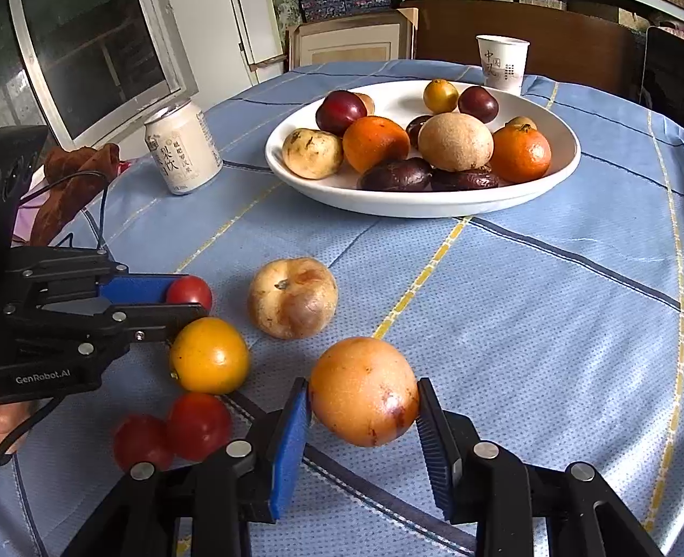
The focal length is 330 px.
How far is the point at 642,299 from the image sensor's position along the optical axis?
13.3cm

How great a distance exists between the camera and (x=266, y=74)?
139.9cm

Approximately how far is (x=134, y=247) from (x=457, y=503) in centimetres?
32.2

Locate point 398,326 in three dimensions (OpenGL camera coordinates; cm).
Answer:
(2.8, -2.3, -15.9)

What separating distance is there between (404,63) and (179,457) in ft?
2.147

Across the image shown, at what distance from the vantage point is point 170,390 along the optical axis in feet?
0.518

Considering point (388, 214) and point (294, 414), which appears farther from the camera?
point (388, 214)

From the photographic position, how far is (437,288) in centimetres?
17.0

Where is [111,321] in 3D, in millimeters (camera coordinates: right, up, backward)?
(-103, -17, -121)

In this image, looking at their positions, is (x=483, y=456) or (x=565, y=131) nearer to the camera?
(x=483, y=456)

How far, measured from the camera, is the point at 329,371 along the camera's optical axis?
110 millimetres

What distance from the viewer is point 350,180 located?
23.7cm

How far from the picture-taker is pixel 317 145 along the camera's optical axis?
0.219 meters

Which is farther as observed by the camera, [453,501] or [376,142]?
[376,142]

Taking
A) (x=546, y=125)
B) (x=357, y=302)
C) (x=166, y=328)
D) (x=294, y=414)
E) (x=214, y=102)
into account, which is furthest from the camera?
(x=214, y=102)

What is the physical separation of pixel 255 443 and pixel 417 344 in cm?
9.4

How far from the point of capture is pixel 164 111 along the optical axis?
0.275 metres

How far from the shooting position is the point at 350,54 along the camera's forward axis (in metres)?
1.201

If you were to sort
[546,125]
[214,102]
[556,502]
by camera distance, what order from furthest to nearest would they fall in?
[214,102], [546,125], [556,502]

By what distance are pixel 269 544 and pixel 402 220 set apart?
0.621 ft

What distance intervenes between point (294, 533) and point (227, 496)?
7.0 cm

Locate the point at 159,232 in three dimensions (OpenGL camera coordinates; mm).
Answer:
(-171, 45, -276)

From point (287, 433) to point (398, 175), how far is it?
5.91 inches
